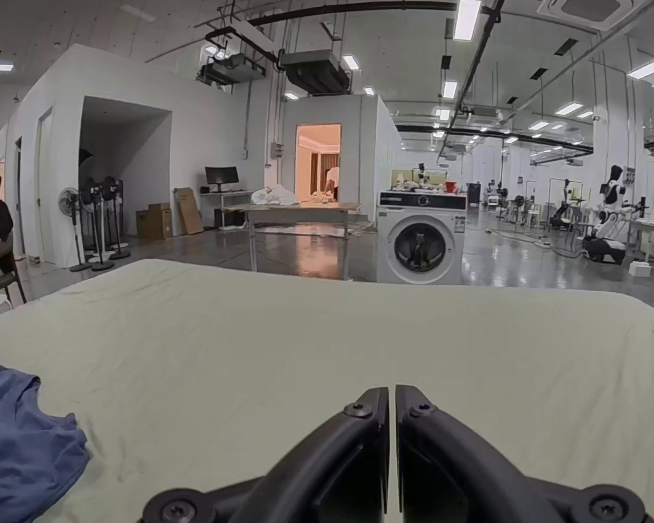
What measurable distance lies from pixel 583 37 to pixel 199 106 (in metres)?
9.031

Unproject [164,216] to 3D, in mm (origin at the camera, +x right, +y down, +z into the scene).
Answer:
(-3061, -796, 5110)

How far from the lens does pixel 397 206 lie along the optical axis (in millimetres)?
1913

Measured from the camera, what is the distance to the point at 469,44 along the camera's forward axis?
6174 millimetres

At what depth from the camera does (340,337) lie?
0.600 metres

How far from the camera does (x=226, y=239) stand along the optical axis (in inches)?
198.39

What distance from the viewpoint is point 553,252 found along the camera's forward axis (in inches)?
155.40

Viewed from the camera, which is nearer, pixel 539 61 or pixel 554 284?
pixel 554 284

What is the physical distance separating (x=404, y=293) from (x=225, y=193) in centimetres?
586.7

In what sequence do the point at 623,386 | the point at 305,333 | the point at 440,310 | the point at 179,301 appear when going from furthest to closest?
the point at 179,301 > the point at 440,310 > the point at 305,333 > the point at 623,386

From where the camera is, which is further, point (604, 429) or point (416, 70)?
point (416, 70)

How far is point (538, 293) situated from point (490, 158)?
7.337 metres

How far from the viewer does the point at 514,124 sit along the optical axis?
21.285 ft

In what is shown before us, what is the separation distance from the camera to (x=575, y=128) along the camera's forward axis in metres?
5.582

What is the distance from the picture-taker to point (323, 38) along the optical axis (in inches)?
272.40

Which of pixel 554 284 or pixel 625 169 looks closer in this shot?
pixel 554 284

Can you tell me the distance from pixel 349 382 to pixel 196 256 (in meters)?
3.830

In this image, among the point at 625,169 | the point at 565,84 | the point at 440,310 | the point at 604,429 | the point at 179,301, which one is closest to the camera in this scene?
the point at 604,429

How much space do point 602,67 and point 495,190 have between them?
4.328m

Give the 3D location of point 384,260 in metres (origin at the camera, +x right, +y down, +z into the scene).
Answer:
(0.393, -0.004, 2.033)

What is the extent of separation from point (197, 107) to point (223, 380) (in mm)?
6447

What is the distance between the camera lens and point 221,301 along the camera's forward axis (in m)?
0.806

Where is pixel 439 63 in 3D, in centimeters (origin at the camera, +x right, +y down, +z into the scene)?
(301.4, -596.3, 719.4)
